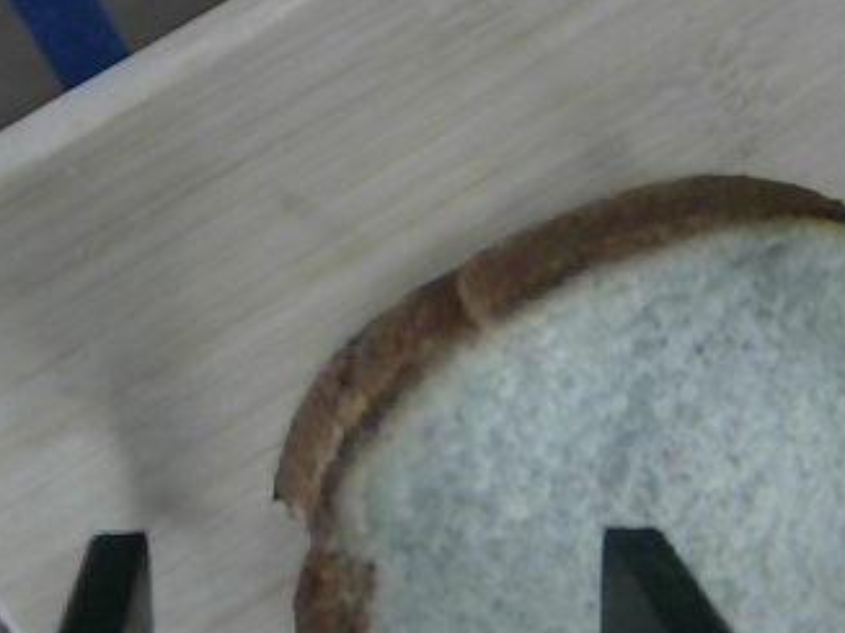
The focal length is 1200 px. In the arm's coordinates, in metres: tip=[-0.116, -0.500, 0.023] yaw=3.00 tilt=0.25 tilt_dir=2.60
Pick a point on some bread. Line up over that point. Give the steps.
Bread: at (678, 357)
Going straight down, the gripper lands at: (372, 590)
Error right in the image ≈ 0.042 m
Error up in the image ≈ 0.028 m
Image right, in the arm's axes = (cos(yaw), sin(yaw)) = (cos(3.00), sin(3.00)) = (-0.990, 0.141)
Image up, in the arm's axes = (-sin(yaw), cos(yaw)) = (-0.141, -0.990)
Move = error right * image right + error up * image up = 0.042 * (-0.990, 0.141) + 0.028 * (-0.141, -0.990) = (-0.046, -0.022) m
New position = tip + move = (-0.116, -0.500) + (-0.046, -0.022) = (-0.162, -0.522) m
Distance to move = sqrt((-0.046)^2 + (-0.022)^2) = 0.051 m
Already lined up (within 0.02 m)? 0.051 >= 0.02, so no
